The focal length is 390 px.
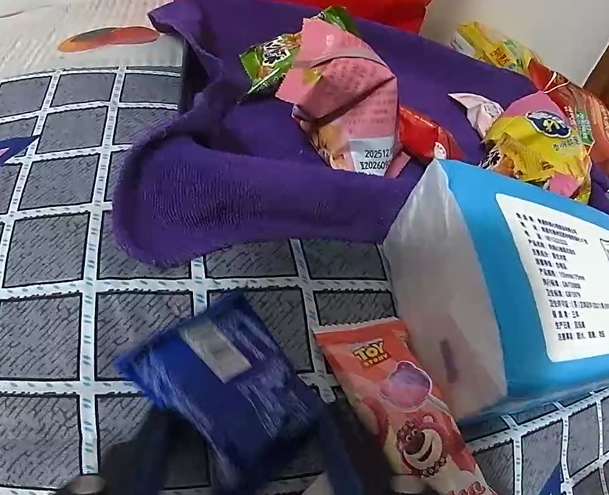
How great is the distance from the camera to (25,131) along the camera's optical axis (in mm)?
164

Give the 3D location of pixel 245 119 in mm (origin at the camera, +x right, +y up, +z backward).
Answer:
(-30, 71, -201)

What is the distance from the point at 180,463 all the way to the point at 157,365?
32 millimetres

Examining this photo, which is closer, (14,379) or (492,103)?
(14,379)

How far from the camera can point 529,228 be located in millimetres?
126

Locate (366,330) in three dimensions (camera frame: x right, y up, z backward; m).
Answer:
(0.024, -0.031, -0.144)

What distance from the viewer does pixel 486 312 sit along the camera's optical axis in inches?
4.14

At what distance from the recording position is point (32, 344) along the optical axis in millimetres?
107

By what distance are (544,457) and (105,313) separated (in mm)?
204

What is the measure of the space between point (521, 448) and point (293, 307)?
0.122 metres

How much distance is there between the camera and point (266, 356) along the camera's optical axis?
12.2 cm

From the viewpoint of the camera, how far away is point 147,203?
0.424 ft

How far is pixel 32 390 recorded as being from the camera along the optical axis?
0.321ft

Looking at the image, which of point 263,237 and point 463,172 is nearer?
point 463,172

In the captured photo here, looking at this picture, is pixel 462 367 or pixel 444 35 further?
pixel 444 35

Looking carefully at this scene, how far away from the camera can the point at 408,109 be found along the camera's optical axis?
203 millimetres

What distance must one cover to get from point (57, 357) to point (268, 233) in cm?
9.4

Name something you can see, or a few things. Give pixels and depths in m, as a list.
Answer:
- red Toy Story packet [409,417]: 0.111 m
- blue tissue pack [534,280]: 0.113 m
- blue snack packet [218,374]: 0.111 m
- grey checked bedspread [3,380]: 0.096 m
- purple towel [253,180]: 0.134 m
